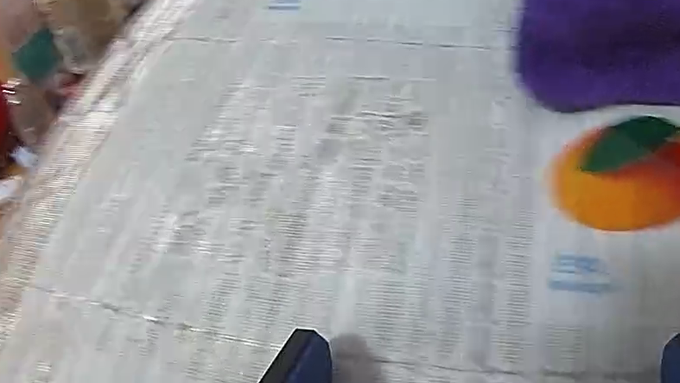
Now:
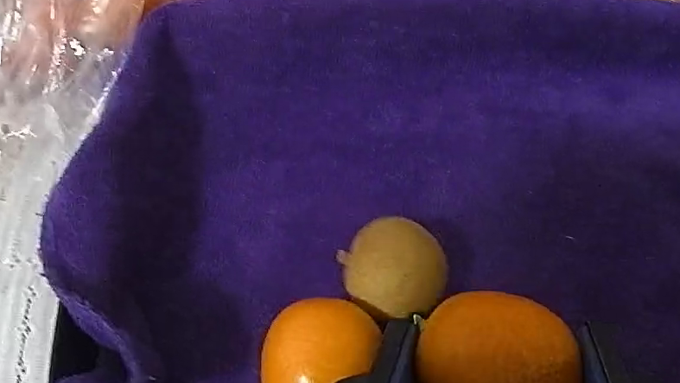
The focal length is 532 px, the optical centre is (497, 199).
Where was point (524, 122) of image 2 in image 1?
out of view
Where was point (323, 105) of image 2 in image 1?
out of view
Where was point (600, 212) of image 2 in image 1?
out of view
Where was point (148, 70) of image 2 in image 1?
out of view
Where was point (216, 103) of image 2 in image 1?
out of view
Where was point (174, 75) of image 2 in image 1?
out of view
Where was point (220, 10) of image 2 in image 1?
out of view
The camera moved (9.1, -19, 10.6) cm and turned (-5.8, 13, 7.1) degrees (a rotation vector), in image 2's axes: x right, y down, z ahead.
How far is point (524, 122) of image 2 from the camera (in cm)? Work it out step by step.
Same point in image 1: out of view, so can't triangulate
Depth by eye ≈ 18.6 cm
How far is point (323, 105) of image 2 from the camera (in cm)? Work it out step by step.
Same point in image 1: out of view, so can't triangulate
Depth by eye ≈ 17.1 cm
